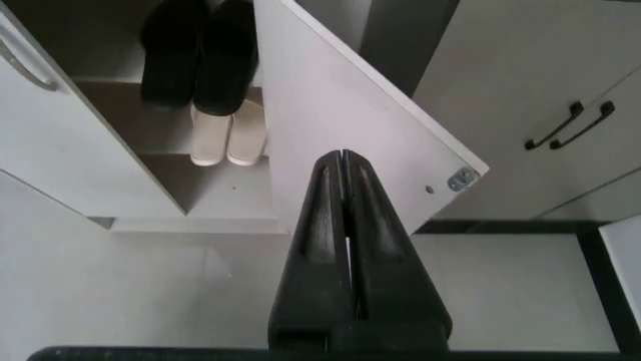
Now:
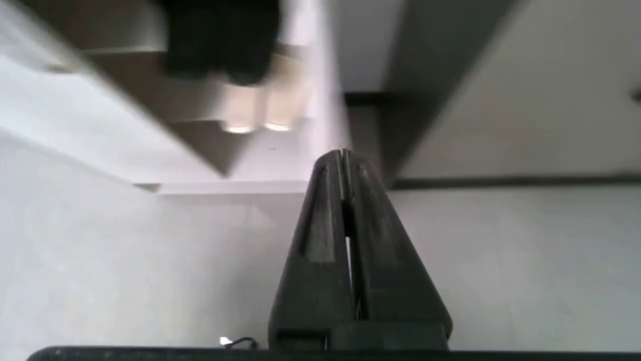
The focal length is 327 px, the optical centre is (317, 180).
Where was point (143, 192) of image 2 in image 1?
[97, 227]
